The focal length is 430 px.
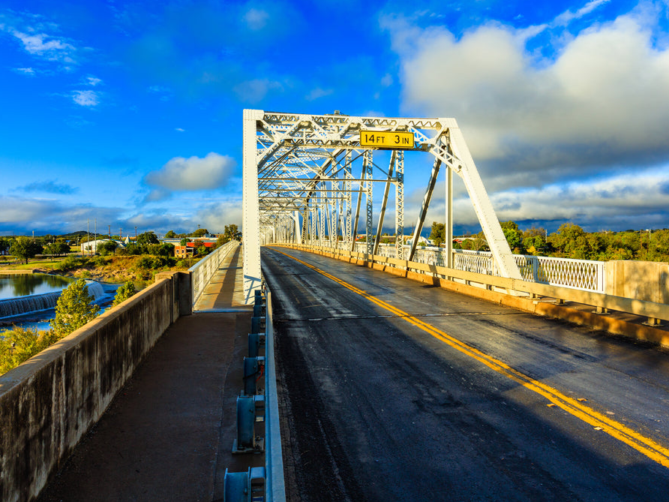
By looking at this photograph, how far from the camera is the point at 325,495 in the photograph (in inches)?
148

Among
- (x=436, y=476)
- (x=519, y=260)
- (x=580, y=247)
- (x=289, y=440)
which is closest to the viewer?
(x=436, y=476)

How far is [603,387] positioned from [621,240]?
69197 mm

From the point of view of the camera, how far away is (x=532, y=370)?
7.01m

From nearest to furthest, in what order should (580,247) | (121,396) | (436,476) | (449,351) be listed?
(436,476) < (121,396) < (449,351) < (580,247)

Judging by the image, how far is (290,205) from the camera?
71.6m

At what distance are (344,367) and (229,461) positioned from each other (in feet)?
11.3

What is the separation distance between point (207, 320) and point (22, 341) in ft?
94.9

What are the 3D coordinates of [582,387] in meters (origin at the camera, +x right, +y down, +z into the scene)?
(3.59, 1.97, 6.20)

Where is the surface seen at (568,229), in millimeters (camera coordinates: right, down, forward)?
(36065, -3264, 65447)

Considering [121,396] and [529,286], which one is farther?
[529,286]

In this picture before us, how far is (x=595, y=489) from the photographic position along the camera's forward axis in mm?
3729

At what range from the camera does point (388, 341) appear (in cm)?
900

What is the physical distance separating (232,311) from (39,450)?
8.09 m

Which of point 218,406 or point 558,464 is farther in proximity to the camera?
point 218,406

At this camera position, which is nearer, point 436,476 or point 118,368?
point 436,476

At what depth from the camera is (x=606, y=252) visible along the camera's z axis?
59749mm

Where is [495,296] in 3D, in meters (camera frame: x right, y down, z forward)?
(5.41, 1.51, 14.36)

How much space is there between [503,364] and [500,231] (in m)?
8.62

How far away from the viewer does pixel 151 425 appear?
492cm

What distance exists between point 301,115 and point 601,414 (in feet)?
49.0

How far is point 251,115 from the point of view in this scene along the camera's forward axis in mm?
15553

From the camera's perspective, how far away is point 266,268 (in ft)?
105
